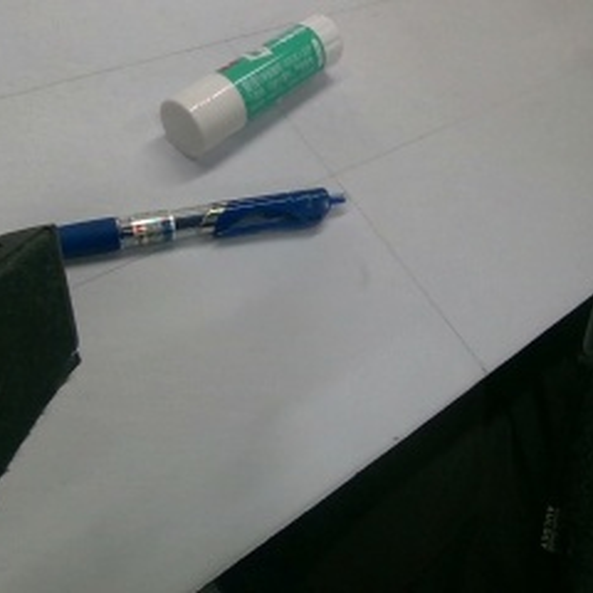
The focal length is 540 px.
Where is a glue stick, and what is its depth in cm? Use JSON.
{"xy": [203, 114], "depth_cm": 21.1}
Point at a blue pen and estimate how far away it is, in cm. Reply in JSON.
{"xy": [287, 211], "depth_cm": 21.7}
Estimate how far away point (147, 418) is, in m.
0.175
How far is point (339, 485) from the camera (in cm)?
18.0
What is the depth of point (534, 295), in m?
0.238
